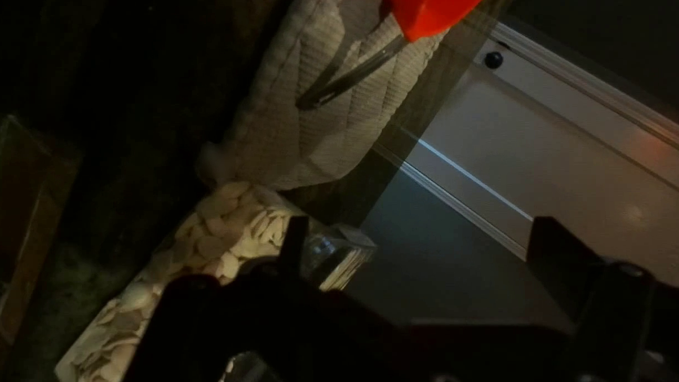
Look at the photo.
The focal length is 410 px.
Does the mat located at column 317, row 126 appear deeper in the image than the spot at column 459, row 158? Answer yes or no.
No.
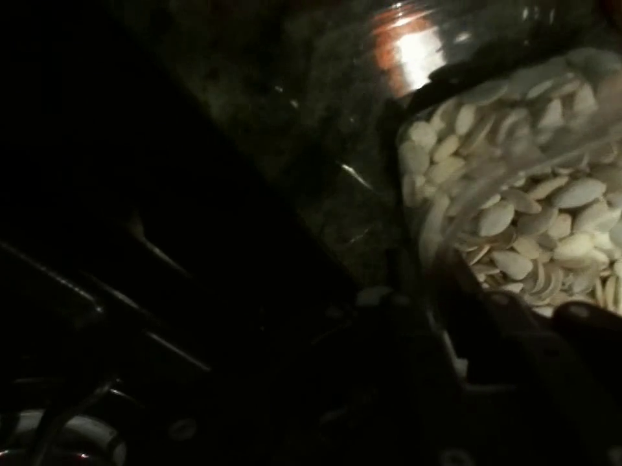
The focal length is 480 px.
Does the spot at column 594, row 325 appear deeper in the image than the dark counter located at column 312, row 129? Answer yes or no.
No.
